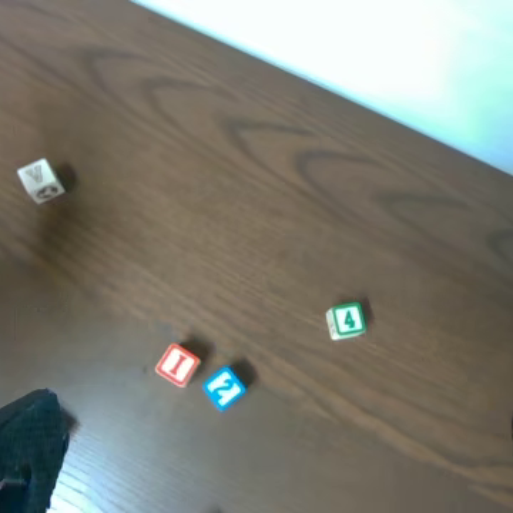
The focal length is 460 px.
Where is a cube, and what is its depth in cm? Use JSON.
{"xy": [346, 322], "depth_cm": 45.5}
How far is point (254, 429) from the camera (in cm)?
44.6
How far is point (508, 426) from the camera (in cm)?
46.9
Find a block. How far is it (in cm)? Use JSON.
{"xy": [39, 178], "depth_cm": 46.9}
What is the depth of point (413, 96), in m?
0.558
